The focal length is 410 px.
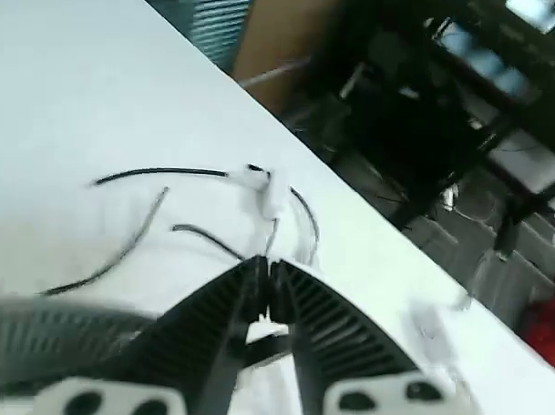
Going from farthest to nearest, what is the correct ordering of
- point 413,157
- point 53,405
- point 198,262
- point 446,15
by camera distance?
1. point 413,157
2. point 446,15
3. point 198,262
4. point 53,405

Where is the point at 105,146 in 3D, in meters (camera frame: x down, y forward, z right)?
(-0.059, 0.401, -0.165)

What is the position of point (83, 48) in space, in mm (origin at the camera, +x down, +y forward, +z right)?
(-178, 468, -217)

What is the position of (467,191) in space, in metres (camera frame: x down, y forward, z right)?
(-0.074, 1.877, 0.879)

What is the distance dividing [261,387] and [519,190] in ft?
6.315

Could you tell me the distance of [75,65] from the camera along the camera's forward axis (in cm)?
44.8

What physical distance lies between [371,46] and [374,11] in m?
0.119

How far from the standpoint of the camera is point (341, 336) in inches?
3.86

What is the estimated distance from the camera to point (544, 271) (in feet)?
5.752

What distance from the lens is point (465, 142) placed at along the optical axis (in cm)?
138.0

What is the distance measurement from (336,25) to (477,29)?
0.471 meters

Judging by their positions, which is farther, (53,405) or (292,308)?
(292,308)

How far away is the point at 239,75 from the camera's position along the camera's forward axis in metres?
1.229

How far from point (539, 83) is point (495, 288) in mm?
808

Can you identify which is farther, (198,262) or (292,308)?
(198,262)

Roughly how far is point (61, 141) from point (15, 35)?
0.157 m

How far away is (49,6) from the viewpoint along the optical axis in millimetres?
489

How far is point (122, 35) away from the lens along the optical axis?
20.01 inches

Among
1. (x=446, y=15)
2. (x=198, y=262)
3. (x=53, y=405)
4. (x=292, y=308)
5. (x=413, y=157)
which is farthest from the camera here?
(x=413, y=157)

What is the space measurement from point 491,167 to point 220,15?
1481mm

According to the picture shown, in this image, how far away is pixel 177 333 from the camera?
0.310ft

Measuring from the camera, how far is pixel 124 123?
42.6 centimetres

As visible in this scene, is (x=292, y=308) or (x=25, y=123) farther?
(x=25, y=123)
